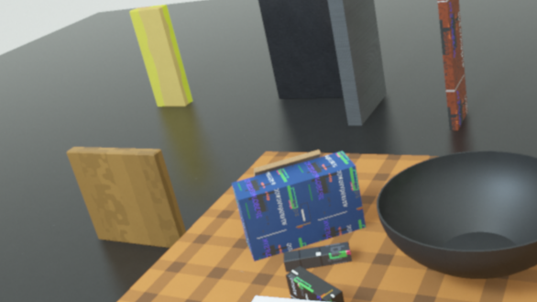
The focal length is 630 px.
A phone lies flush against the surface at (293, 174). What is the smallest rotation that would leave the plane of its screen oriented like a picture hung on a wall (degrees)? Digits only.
90

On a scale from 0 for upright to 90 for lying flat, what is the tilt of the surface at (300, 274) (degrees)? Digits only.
90

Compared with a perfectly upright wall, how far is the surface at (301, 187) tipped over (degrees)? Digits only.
1

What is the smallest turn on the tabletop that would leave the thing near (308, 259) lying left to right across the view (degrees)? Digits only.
1

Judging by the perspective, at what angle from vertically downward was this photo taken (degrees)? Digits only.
66

